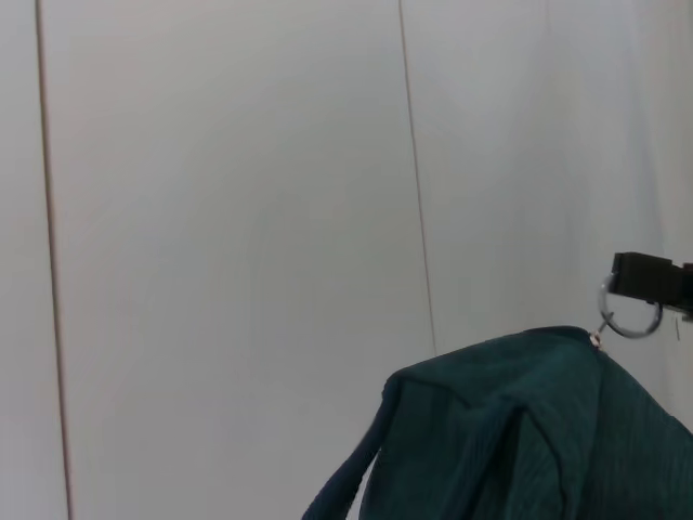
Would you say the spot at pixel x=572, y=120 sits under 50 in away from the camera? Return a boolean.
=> True
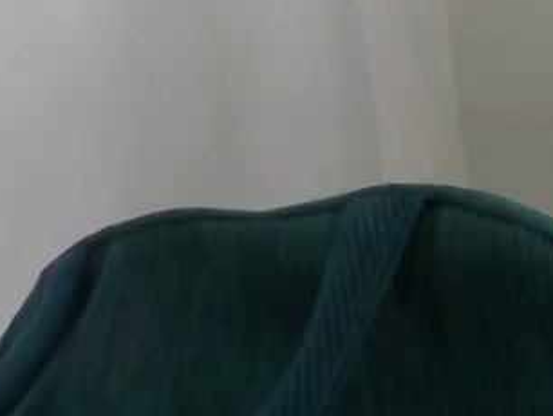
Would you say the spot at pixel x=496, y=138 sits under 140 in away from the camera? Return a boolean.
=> True
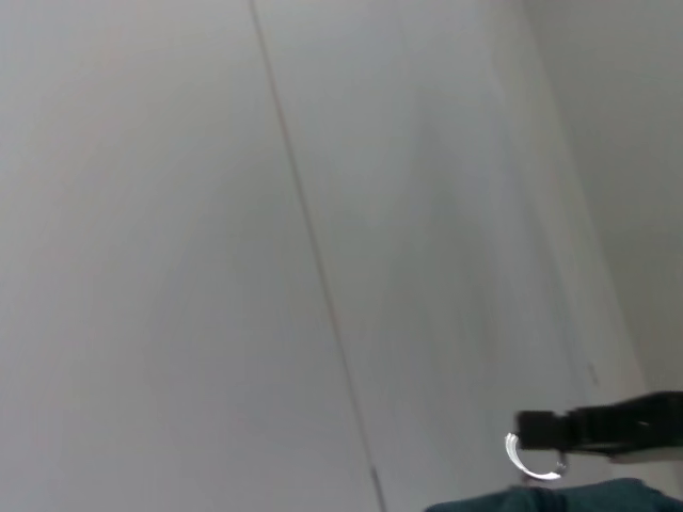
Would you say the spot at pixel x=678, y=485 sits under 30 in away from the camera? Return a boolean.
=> False
